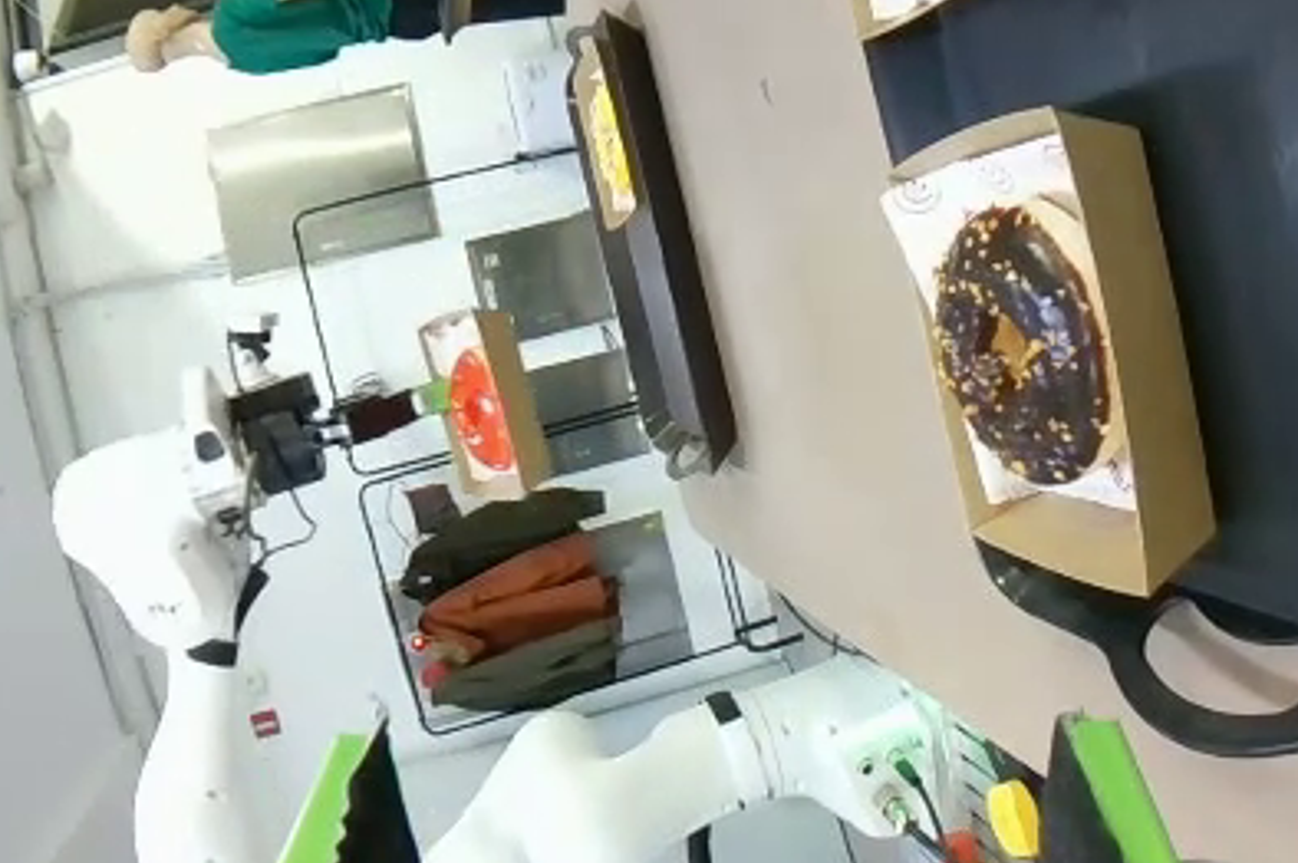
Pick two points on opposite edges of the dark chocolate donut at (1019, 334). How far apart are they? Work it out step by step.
Actual size ≈ 9.1 cm
Edges: (963, 227), (1085, 472)
Apparent size = √((1085 − 963)² + (472 − 227)²) = 274 px
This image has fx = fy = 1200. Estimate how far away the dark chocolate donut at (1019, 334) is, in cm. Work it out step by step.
Distance from the camera = focal length × actual size ÷ apparent size = 1200 × 9.1 ÷ 274 = 39.9 cm
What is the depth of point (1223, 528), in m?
0.343
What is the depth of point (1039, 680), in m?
0.518
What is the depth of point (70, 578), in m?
3.636
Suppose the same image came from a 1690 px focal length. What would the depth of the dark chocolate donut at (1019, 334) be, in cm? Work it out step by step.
Distance from the camera = focal length × actual size ÷ apparent size = 1690 × 9.1 ÷ 274 = 56.1 cm
